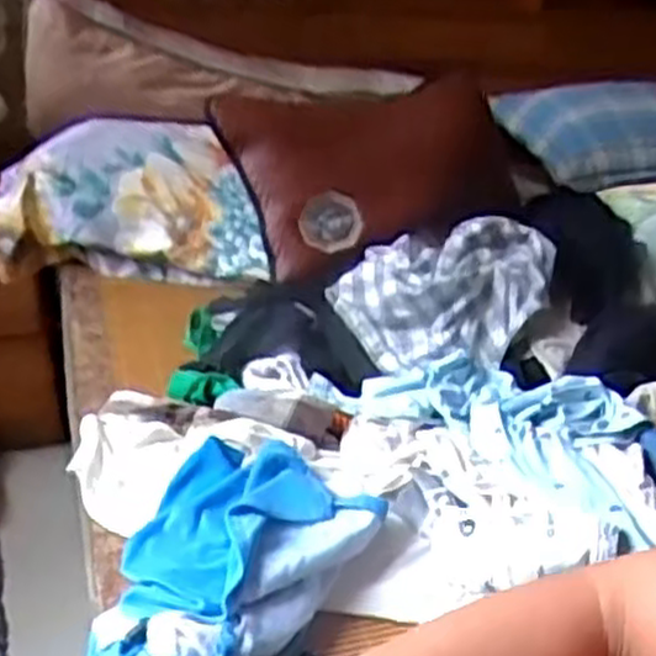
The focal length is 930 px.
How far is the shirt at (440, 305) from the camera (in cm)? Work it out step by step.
Opposite edges: (325, 295), (550, 283)
Actual span ≈ 27.9 cm
Span in the image = √((550 - 325)² + (295 - 283)²) = 225 px
Depth = focal length · actual span / span in the image = 930 · 27.9 / 225 = 115.3 cm
